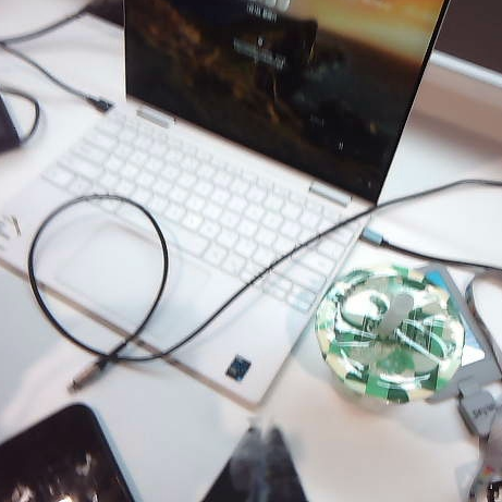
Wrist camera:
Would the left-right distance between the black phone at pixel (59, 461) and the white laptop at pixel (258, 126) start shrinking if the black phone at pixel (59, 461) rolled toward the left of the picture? no
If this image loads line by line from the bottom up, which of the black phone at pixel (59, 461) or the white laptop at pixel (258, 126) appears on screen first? the black phone
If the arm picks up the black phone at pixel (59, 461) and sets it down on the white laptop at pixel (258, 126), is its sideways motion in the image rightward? yes
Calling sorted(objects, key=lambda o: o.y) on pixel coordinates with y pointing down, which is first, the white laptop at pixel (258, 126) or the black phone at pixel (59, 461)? the white laptop
